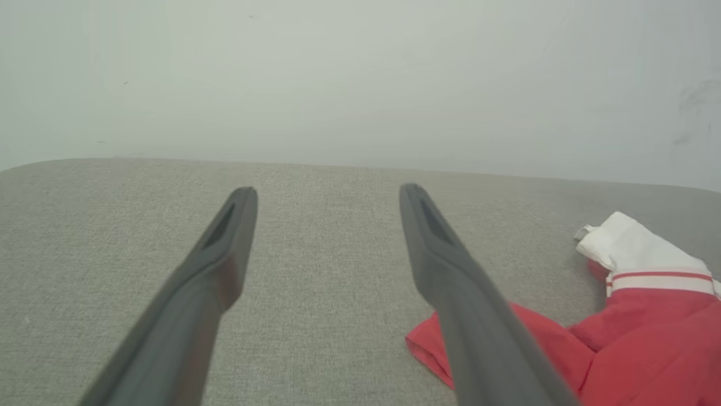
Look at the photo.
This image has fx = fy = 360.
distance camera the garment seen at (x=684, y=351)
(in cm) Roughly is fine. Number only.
20
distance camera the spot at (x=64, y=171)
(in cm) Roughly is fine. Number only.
40
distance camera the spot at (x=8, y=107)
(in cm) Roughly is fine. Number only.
56
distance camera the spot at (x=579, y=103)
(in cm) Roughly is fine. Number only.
66
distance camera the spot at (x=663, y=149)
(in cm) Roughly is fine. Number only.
74
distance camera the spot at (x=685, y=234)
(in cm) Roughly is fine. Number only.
42
